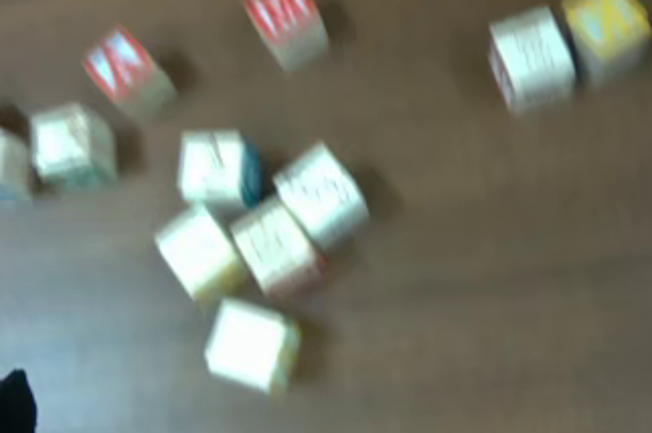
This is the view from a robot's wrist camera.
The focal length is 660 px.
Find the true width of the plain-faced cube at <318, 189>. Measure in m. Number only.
0.031

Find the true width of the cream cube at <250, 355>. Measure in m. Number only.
0.041

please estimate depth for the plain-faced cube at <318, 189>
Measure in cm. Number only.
30.8

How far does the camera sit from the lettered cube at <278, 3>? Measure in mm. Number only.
348

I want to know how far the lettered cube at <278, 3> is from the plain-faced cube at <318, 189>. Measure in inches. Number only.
4.2

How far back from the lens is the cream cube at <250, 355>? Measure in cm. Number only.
28.8

